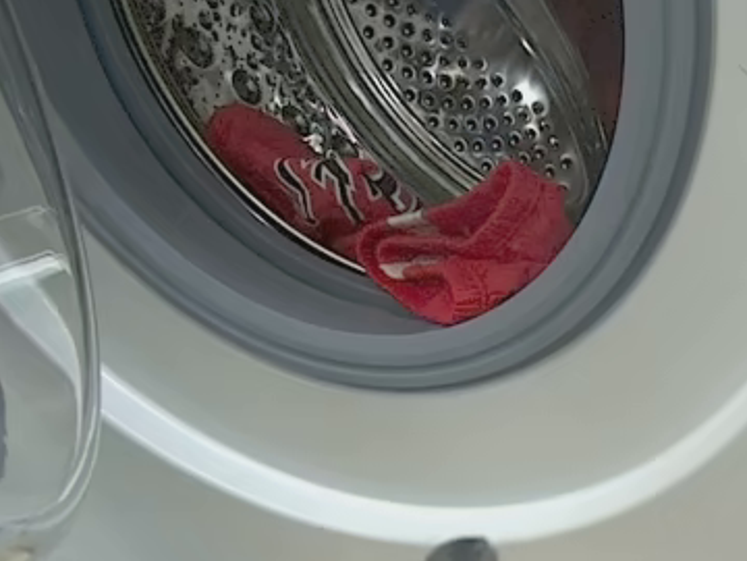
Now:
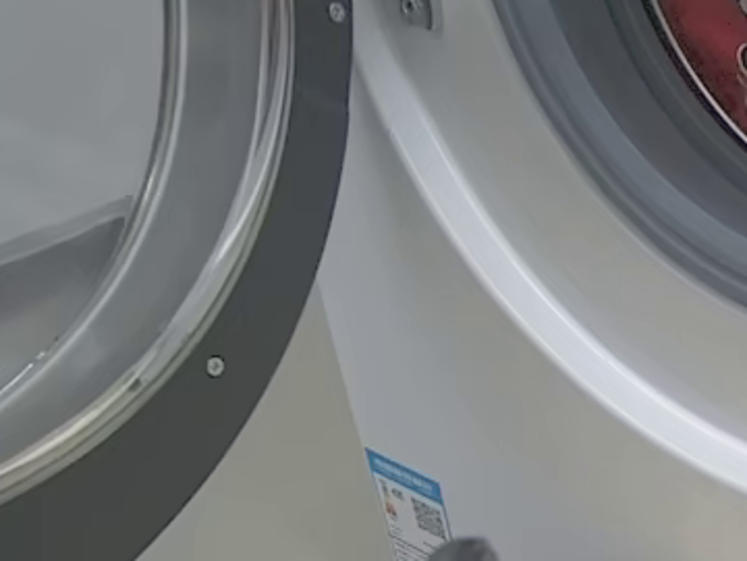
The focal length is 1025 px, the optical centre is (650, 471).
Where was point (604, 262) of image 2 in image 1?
[190, 362]
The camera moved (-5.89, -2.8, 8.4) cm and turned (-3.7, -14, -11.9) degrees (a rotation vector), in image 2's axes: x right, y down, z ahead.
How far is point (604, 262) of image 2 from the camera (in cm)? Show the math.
In image 1: (190, 362)
Lens distortion: small
Corrected for the turn = (190, 362) rotated by (3.7, 14, 11.9) degrees = (497, 242)
Shift in x = 497 − 604 = -107 px
Pixels from centre = 497 − 650 = -153 px
Depth = (focal length × move right − pixels from centre × move ahead) ÷ shift = (1025 × (-5.89) − (-153) × 8.4) ÷ (-107) = (-6037.25 − (-1285.2)) ÷ (-107) = -4752.05 ÷ (-107) = 44.4 cm
